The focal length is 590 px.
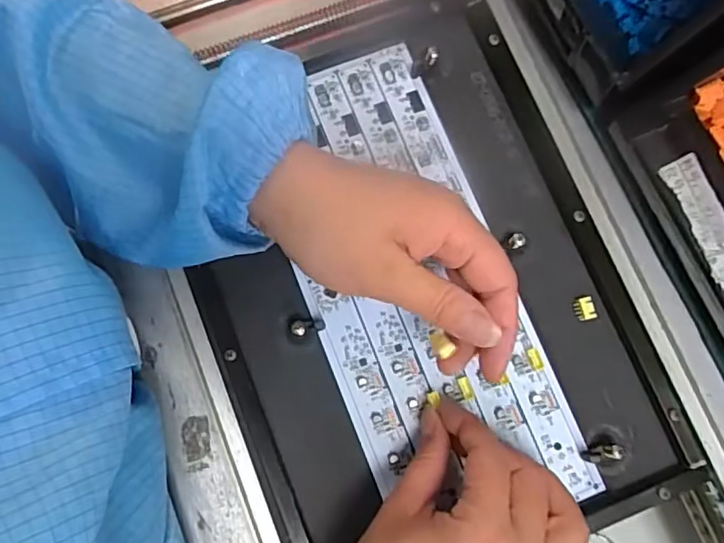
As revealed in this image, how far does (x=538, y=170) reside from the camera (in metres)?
0.37

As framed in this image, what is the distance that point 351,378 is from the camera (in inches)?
13.49

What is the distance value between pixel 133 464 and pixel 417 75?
0.911 ft

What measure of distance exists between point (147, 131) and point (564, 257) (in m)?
0.24

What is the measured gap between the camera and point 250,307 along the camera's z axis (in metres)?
0.35

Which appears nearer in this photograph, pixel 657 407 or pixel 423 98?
pixel 657 407

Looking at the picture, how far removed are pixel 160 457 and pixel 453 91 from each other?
0.27 metres

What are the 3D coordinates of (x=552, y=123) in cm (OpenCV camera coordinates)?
(12.1, -9.4, 37.1)

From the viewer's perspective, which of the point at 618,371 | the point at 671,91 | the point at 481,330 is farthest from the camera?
the point at 618,371

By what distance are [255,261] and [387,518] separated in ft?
0.54

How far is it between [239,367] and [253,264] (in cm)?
6.2

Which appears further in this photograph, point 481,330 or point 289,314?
point 289,314

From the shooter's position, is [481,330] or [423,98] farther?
[423,98]

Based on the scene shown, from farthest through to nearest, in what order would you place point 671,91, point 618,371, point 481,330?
point 618,371 > point 671,91 > point 481,330

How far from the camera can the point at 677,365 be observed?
1.126ft

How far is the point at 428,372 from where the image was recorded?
0.34 meters

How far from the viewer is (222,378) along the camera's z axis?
13.35 inches

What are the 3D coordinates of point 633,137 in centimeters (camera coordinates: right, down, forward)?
(15.2, -7.5, 32.8)

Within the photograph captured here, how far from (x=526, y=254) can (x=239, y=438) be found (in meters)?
0.20

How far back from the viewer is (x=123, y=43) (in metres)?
0.27

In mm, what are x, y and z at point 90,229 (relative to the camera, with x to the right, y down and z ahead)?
(-137, -21, 297)

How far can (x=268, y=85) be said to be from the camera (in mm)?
248

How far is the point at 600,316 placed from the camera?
0.35 m
